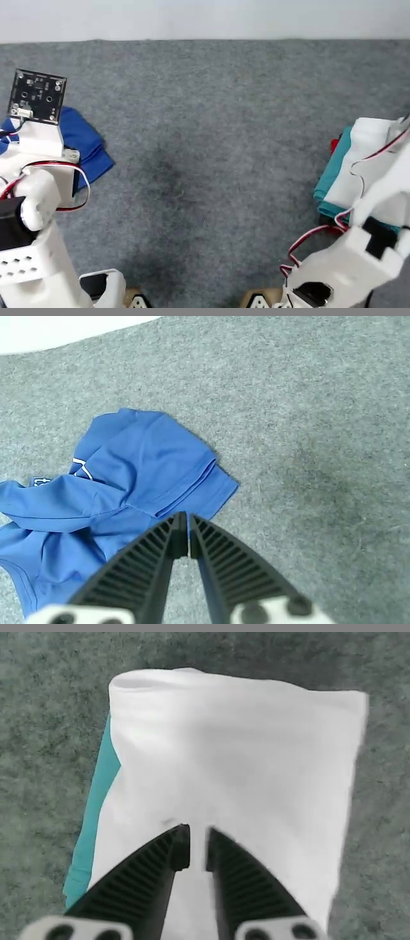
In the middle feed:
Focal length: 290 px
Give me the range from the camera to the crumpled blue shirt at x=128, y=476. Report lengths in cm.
approx. 35.3 centimetres
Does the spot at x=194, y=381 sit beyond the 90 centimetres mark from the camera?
no
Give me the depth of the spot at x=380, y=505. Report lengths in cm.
approx. 30.0 centimetres
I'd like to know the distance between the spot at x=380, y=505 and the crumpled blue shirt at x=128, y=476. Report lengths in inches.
approx. 11.0 inches
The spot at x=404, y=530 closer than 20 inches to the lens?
yes
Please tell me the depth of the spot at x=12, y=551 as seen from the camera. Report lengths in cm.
approx. 32.9 centimetres
